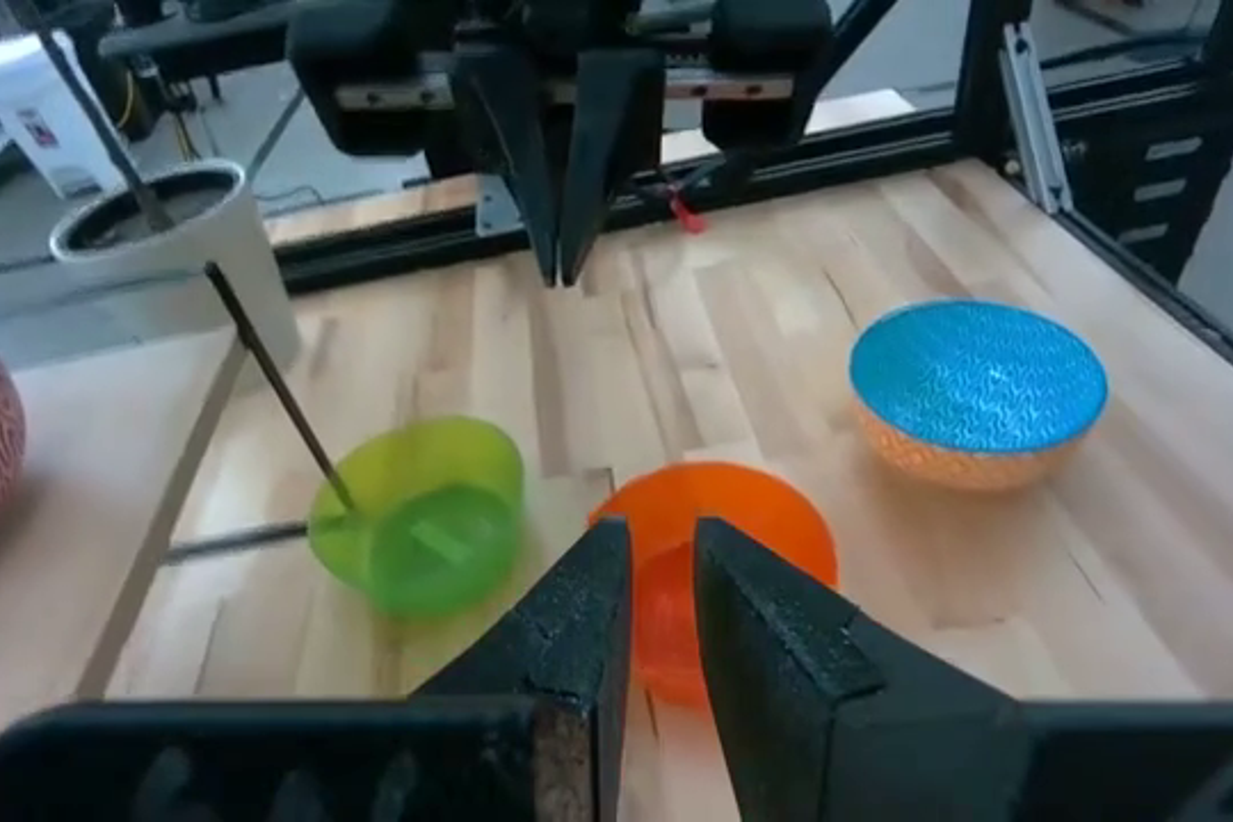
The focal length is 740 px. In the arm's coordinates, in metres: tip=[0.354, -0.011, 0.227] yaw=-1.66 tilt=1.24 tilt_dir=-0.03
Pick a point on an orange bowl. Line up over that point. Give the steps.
Orange bowl: at (688, 492)
Spot straight below the gripper: below the image
Error right in the image ≈ 0.004 m
Error up in the image ≈ 0.196 m
Image right, in the arm's axes = (cos(yaw), sin(yaw)) = (cos(-1.66), sin(-1.66)) = (-0.089, -0.996)
Image up, in the arm's axes = (-sin(yaw), cos(yaw)) = (0.996, -0.089)
Move = error right × image right + error up × image up = 0.004 × (-0.089, -0.996) + 0.196 × (0.996, -0.089) = (0.195, -0.021) m
New position = tip + move = (0.354, -0.011) + (0.195, -0.021) = (0.549, -0.032) m
Length of the move = √(0.195² + (-0.021)²) = 0.196 m
Lined up to begin with (within 0.02 m)? 0.196 ≥ 0.02, so no
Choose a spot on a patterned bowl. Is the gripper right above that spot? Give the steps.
Patterned bowl: at (978, 377)
Spot straight below the gripper: below the image
Error right in the image ≈ 0.165 m
Error up in the image ≈ 0.246 m
Image right, in the arm's axes = (cos(yaw), sin(yaw)) = (cos(-1.66), sin(-1.66)) = (-0.089, -0.996)
Image up, in the arm's axes = (-sin(yaw), cos(yaw)) = (0.996, -0.089)
Move = error right × image right + error up × image up = 0.165 × (-0.089, -0.996) + 0.246 × (0.996, -0.089) = (0.230, -0.186) m
New position = tip + move = (0.354, -0.011) + (0.230, -0.186) = (0.584, -0.197) m
Length of the move = √(0.230² + (-0.186)²) = 0.296 m
Lined up (within 0.02 m)? 0.296 ≥ 0.02, so no
